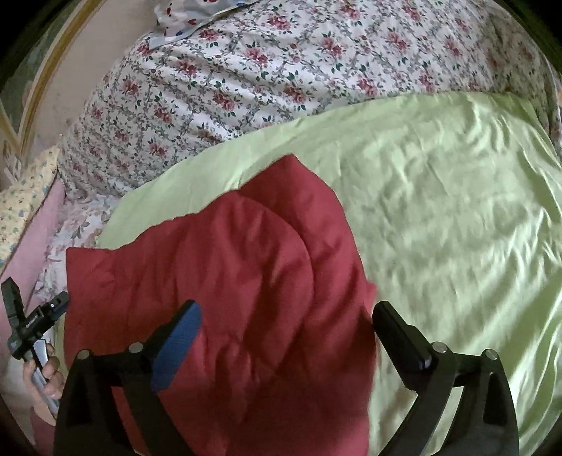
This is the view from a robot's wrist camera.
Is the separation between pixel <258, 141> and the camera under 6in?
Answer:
No
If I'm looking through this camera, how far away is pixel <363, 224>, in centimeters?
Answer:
23.9cm
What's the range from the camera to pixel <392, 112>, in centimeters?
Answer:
31.6cm
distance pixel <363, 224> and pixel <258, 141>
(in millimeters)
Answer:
282mm
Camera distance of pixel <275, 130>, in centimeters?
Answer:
39.6cm
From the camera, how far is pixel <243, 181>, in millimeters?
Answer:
380mm
